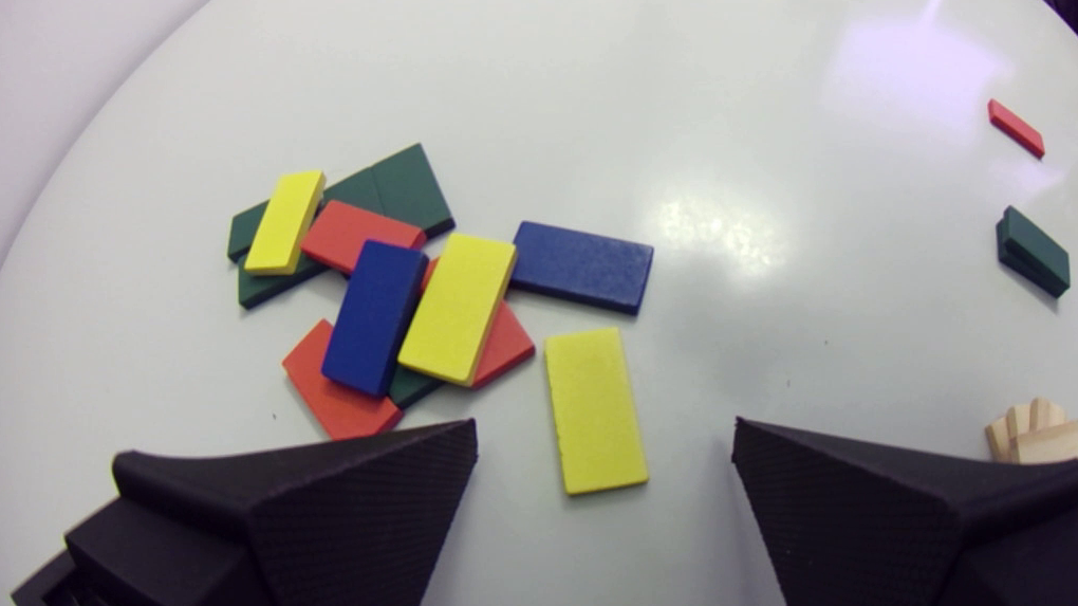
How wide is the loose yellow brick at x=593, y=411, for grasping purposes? 0.8 in
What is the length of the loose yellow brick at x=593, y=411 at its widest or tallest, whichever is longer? 1.7 in
